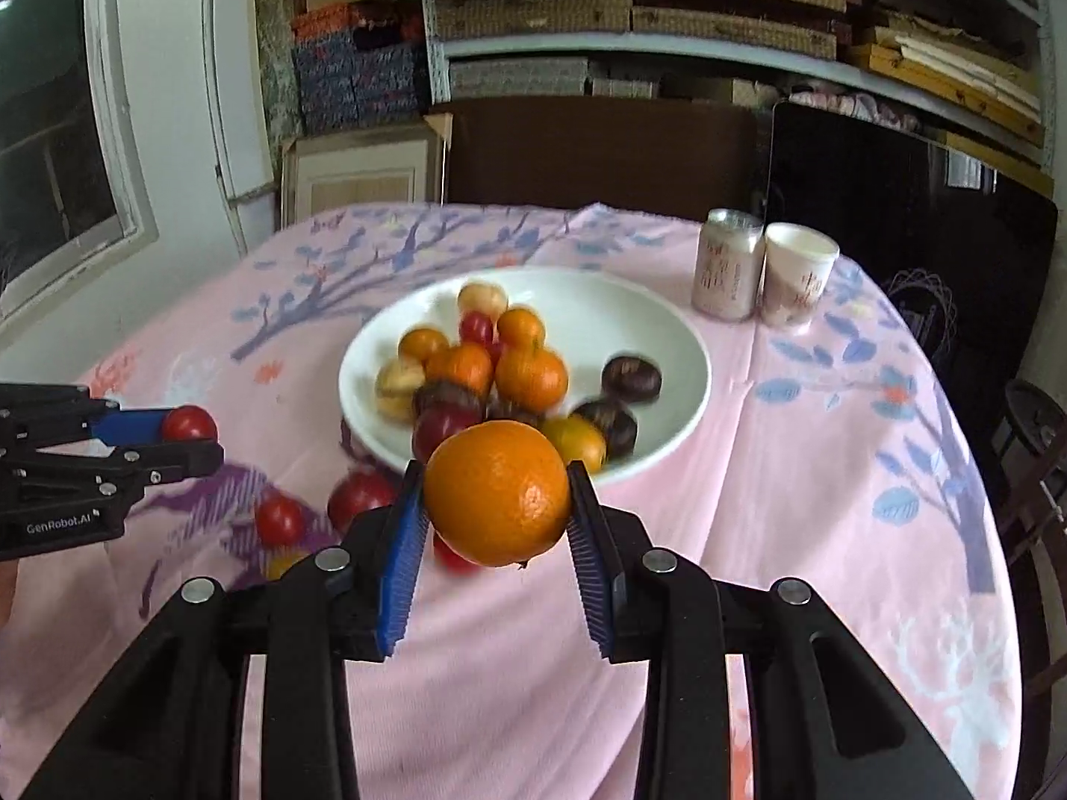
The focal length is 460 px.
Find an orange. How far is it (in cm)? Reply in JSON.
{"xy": [496, 487], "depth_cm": 10.1}
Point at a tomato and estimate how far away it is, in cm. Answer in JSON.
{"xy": [186, 423], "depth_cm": 18.2}
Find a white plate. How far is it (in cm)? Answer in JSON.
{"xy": [596, 316], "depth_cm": 38.3}
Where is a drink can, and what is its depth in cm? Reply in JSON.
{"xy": [729, 238], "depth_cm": 35.2}
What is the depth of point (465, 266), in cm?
51.8
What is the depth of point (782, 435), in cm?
26.3
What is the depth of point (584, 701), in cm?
15.4
